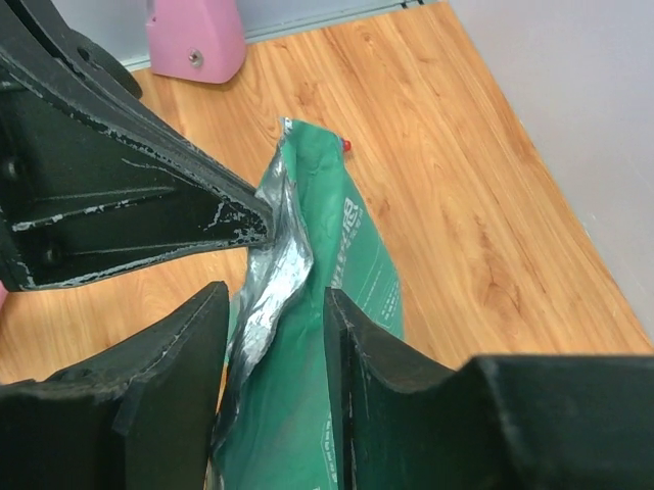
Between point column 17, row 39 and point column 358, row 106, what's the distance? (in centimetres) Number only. 52.0
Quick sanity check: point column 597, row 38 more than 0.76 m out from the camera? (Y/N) N
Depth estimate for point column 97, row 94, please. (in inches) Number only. 5.0
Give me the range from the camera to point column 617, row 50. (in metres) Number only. 0.478
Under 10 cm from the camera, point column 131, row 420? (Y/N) Y
